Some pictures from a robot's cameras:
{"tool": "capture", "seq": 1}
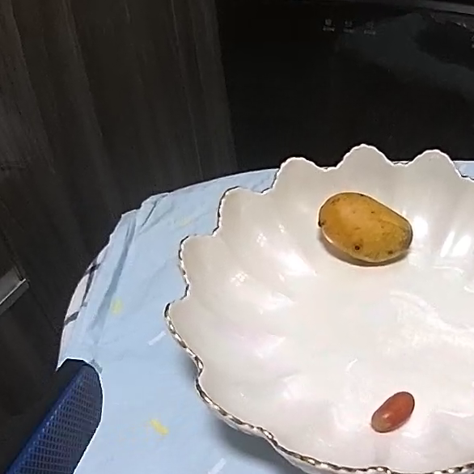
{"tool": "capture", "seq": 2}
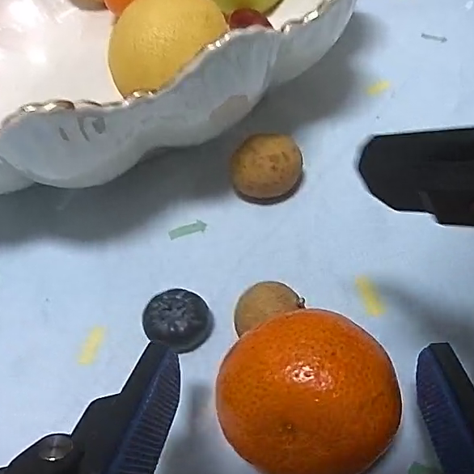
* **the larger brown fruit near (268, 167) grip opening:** 0.03 m
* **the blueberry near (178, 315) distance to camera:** 0.15 m
